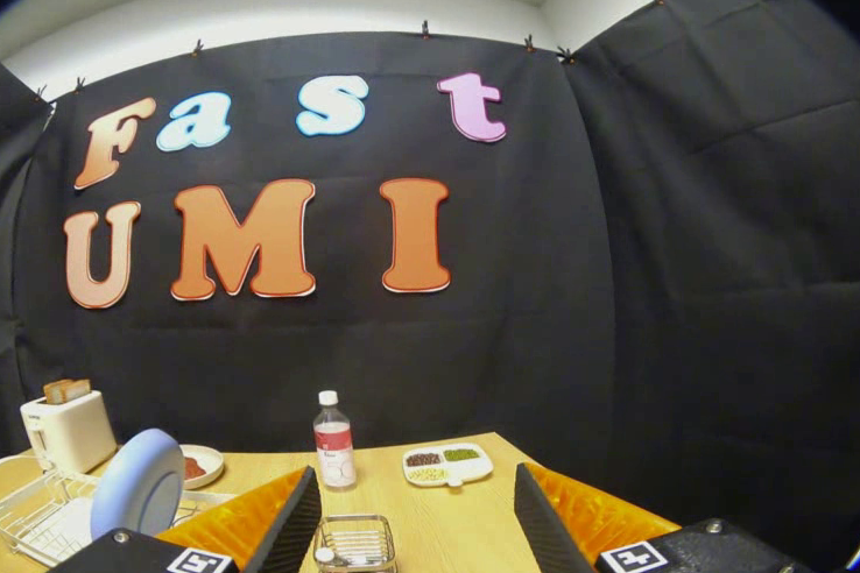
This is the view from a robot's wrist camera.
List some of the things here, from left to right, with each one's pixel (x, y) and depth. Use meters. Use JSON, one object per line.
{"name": "blue letter", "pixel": [199, 121], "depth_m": 0.757}
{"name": "orange letter", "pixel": [273, 226], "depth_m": 0.779}
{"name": "clear plastic bottle", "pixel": [331, 428], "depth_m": 0.545}
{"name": "blue letter", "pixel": [333, 105], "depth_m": 0.809}
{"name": "orange letter", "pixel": [416, 267], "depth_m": 0.837}
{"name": "pink letter", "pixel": [467, 94], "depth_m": 0.864}

